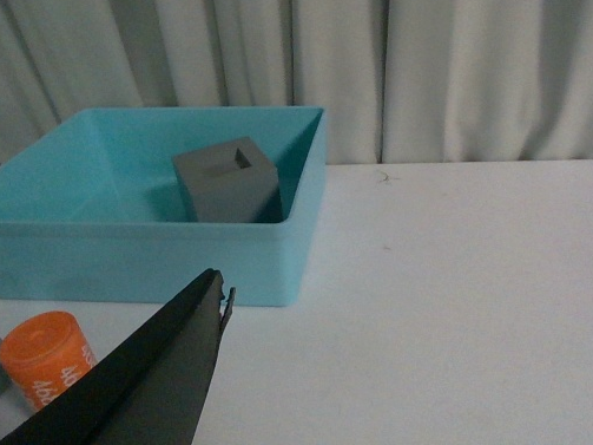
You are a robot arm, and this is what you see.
- To crop the square-recess gray cube at [228, 178] out of the photo while keeping the orange cylinder at [44, 355], which edge should you trim from: top or bottom? Answer in JSON.
- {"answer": "top"}
- Suppose someone mistakenly exchanged the positions of the square-recess gray cube at [228, 178] and the orange cylinder at [44, 355]. Would the orange cylinder at [44, 355] end up on the left or right of the square-recess gray cube at [228, 178] from this camera's view? Answer in JSON.
- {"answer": "right"}
- If a robot cleared objects in order of distance from the camera, farthest first, would the square-recess gray cube at [228, 178] be cleared before the orange cylinder at [44, 355]? Answer in JSON.
- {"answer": "yes"}
- Sweeping across the picture rightward, which of the square-recess gray cube at [228, 178] or the orange cylinder at [44, 355] gets touched first? Answer in JSON.
- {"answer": "the orange cylinder"}
- Suppose someone insists the square-recess gray cube at [228, 178] is not closer to the camera than the orange cylinder at [44, 355]. Are they wrong or right? Answer in JSON.
- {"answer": "right"}
- In a y-up frame laid over the photo, is the y component of the offset vector from the square-recess gray cube at [228, 178] toward the orange cylinder at [44, 355] negative or positive? Answer in JSON.
- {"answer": "negative"}
